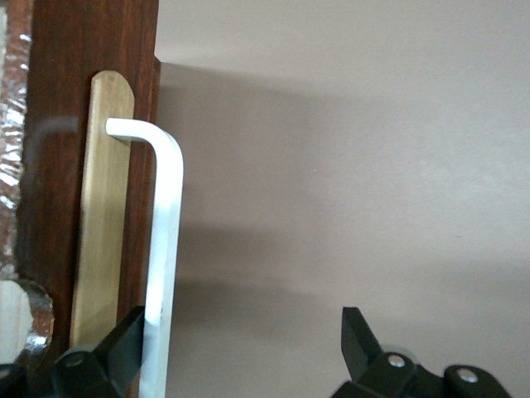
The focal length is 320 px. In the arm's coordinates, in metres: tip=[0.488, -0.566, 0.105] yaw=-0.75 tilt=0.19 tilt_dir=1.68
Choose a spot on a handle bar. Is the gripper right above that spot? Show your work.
Handle bar: at (166, 249)
Where the gripper would land: (275, 278)
Error right in the picture: about -0.027 m
Error up in the picture: about 0.043 m
Picture right, in the arm's axes = (cos(yaw), sin(yaw)) = (cos(-0.75), sin(-0.75)) = (0.732, -0.682)
Picture up, in the arm's axes = (-sin(yaw), cos(yaw)) = (0.682, 0.732)
Move = error right * picture right + error up * picture up = -0.027 * (0.732, -0.682) + 0.043 * (0.682, 0.732) = (0.010, 0.050) m
Goal = tip + move = (0.488, -0.566) + (0.010, 0.050) = (0.498, -0.516) m
Distance to move = sqrt(0.010^2 + 0.050^2) = 0.051 m
Lined up (within 0.02 m)? 0.051 >= 0.02, so no
